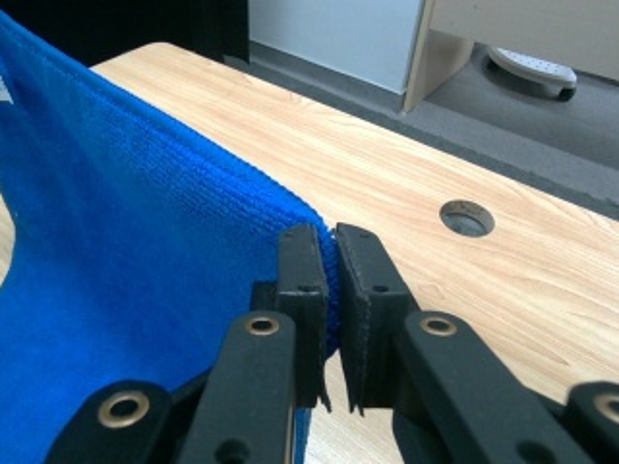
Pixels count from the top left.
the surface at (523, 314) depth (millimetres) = 331
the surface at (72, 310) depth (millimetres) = 297
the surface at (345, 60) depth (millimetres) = 1661
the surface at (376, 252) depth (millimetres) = 94
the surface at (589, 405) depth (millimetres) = 56
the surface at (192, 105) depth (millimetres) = 526
